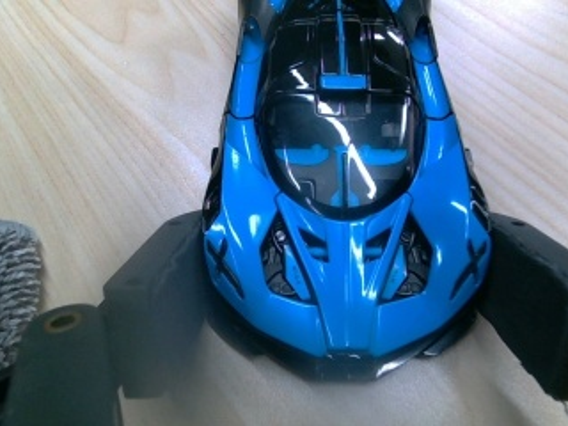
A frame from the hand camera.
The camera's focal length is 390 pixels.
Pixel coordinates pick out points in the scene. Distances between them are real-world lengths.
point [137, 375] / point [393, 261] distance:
1.9 in
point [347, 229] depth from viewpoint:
2.9 in
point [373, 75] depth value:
3.1 in
